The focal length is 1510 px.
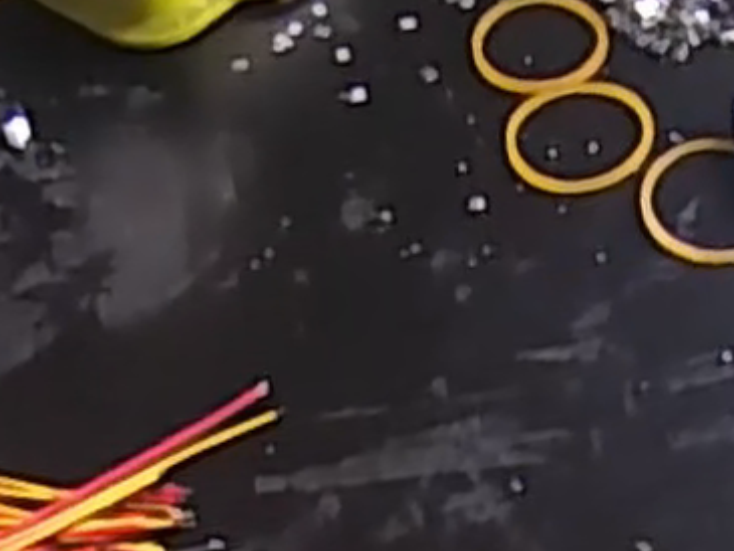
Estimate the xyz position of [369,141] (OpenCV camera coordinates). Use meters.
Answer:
(0.000, -0.028, 0.320)

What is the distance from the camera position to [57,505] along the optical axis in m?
0.272

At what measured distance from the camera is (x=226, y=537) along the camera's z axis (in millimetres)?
269

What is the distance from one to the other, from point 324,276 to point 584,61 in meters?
0.076

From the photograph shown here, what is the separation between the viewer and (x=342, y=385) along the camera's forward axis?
0.286 meters

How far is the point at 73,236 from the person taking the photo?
31.9cm

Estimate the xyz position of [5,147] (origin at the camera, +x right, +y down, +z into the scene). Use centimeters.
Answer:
(-7.7, -2.8, 33.3)

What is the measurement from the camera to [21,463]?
11.15 inches

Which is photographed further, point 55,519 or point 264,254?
point 264,254

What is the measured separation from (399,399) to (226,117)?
0.082m

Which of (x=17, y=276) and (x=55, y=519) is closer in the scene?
(x=55, y=519)

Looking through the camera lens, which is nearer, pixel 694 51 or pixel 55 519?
pixel 55 519

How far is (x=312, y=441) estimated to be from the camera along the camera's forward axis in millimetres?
280

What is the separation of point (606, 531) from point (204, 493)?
0.234 ft

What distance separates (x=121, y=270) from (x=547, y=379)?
90 millimetres

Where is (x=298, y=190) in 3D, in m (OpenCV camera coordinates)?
(-0.014, -0.018, 0.315)

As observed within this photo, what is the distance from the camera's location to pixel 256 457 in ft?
0.916

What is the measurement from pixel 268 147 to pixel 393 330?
0.055 m

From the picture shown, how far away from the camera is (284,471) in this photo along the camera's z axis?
10.91 inches

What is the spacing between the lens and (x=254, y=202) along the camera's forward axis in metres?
0.315

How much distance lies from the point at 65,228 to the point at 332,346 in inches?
2.61
